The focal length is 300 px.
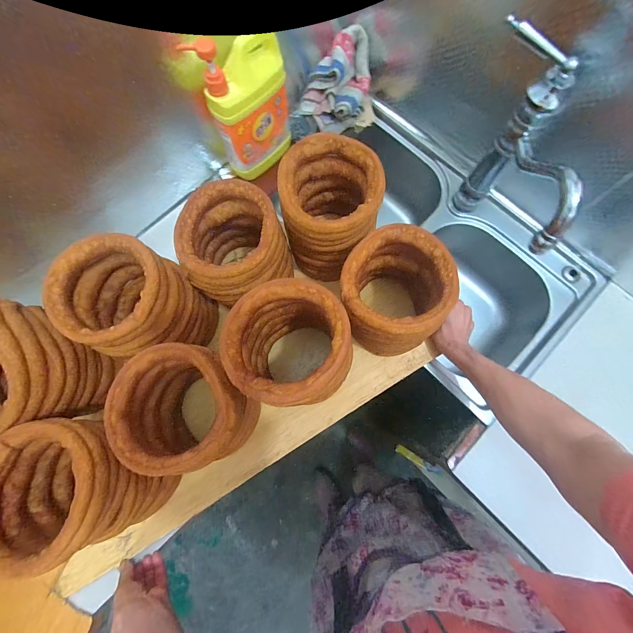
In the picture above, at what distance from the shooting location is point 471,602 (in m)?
0.22

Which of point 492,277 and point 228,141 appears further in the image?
point 492,277

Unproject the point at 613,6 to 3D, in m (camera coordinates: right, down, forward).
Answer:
(0.425, -0.444, 0.427)

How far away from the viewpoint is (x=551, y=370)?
37.64 inches

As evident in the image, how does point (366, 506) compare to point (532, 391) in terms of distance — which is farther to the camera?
point (366, 506)

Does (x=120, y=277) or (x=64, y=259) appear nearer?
(x=64, y=259)

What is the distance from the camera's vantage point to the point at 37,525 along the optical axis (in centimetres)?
39.7

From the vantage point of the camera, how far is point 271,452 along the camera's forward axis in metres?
0.53

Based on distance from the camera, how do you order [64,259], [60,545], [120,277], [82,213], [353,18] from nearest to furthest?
[60,545] < [64,259] < [120,277] < [353,18] < [82,213]

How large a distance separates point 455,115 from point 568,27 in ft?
0.67

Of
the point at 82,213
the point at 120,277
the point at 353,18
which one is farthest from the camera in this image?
the point at 82,213

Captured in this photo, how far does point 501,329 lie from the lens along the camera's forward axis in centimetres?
76.4

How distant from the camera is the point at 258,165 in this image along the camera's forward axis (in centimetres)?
63.5

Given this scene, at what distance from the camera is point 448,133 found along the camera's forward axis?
2.217ft

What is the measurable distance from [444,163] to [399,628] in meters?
0.80

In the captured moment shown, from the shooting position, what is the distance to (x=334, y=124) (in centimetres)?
69.5

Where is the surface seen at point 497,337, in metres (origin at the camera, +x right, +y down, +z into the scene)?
(0.471, 0.056, 0.777)

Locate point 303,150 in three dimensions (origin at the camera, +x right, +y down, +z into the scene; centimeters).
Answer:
(-2.1, -25.9, 46.5)

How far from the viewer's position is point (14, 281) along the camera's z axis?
0.65 m

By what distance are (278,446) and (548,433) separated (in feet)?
1.30

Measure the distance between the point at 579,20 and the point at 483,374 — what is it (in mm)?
569

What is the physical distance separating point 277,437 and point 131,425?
0.24 m

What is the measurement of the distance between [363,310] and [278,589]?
1302 mm
